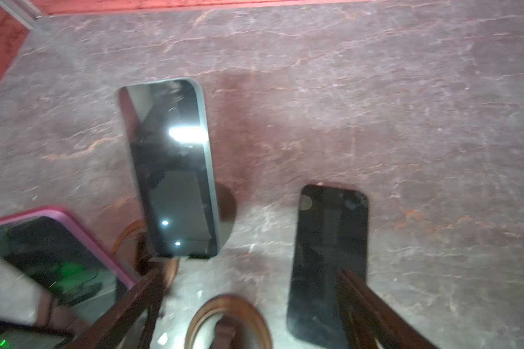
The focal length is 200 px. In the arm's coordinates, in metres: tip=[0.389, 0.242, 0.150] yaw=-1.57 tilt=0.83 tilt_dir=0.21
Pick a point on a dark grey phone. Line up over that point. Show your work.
Dark grey phone: pixel (163, 107)
Spot straight below the gripper: (271, 259)
Gap right in the image ≈ -0.065 m
Gap up in the image ≈ 0.109 m
Image right, in the arm's axes = (cos(yaw), sin(yaw)) = (cos(-1.57), sin(-1.57)) = (0.001, -1.000)
Image up, in the arm's axes = (-sin(yaw), cos(yaw)) = (1.000, 0.001)
Move = gap right × image right + gap up × image up = -0.065 × (0.001, -1.000) + 0.109 × (1.000, 0.001) = (0.109, 0.065) m
Target = tip + move = (0.389, 0.242) + (0.109, 0.065) = (0.498, 0.307) m
Distance to move = √(0.109² + 0.065²) = 0.127 m
Lined up before the move (within 0.02 m)? 0.127 ≥ 0.02, so no
